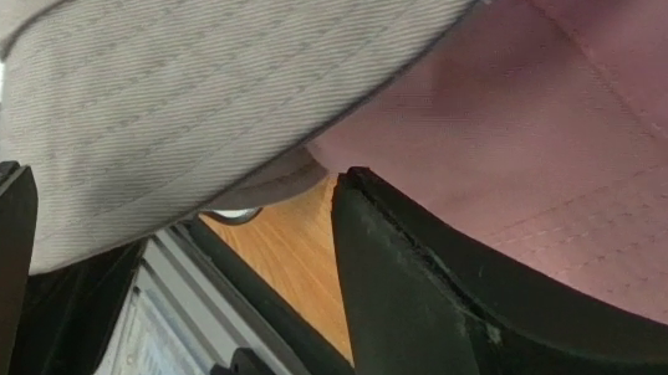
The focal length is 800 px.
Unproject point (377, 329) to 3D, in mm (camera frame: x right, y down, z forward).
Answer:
(5, 19, 116)

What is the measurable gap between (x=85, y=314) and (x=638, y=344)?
0.576ft

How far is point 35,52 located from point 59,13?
0.034 ft

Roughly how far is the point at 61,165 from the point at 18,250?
0.092 feet

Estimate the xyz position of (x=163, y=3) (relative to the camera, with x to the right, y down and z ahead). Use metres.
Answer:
(-0.032, -0.035, 0.146)

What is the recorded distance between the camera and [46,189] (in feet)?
0.535

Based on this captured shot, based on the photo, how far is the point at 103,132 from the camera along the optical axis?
0.508ft

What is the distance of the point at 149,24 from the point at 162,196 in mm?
34

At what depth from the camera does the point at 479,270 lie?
0.331 ft

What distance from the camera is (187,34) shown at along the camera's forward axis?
145 mm

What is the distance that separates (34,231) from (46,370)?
2.97 inches

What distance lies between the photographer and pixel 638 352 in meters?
0.072

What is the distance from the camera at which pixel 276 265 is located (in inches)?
23.28

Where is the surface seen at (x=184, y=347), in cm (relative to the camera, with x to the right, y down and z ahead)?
(-12.9, 13.6, 69.0)

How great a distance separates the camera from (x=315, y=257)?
0.554 meters

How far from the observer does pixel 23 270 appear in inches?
5.54

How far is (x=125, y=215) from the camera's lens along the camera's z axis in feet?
0.520
